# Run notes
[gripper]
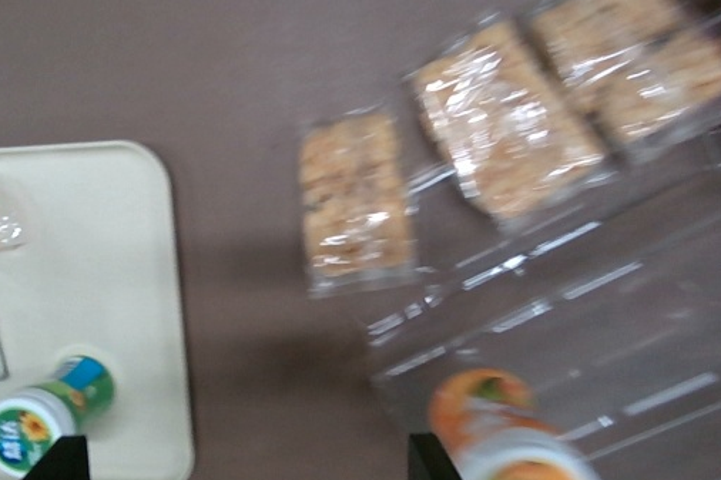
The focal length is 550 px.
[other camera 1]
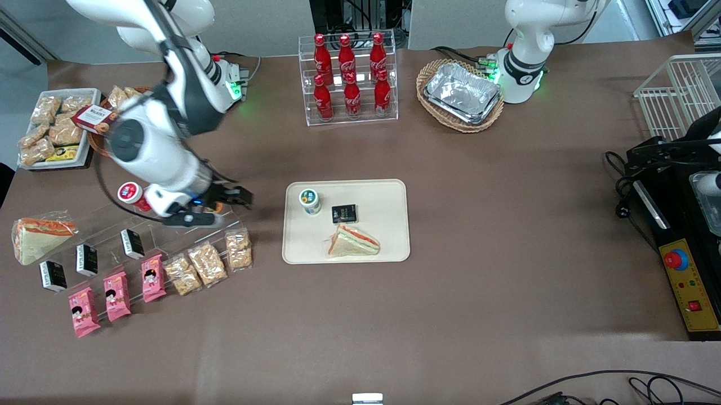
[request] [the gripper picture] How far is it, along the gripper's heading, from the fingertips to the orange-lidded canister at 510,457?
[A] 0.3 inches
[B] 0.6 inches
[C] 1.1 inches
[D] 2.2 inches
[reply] D
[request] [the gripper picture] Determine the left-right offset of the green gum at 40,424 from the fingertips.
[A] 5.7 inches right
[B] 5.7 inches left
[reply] B
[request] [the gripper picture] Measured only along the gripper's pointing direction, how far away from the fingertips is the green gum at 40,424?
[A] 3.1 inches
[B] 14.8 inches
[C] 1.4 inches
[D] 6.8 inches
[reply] D
